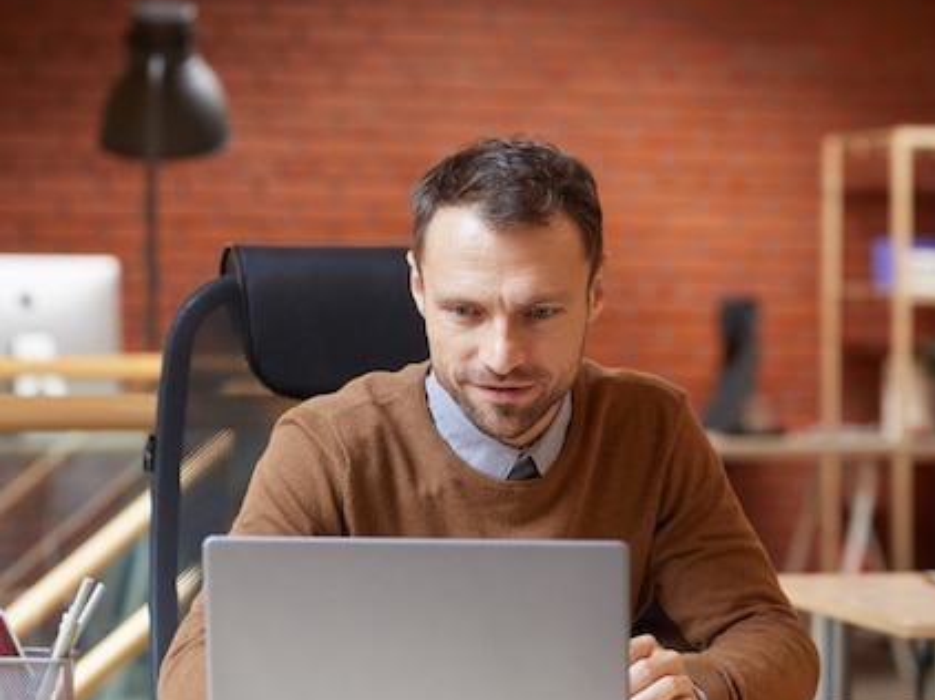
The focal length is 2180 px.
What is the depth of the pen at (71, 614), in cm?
170.6
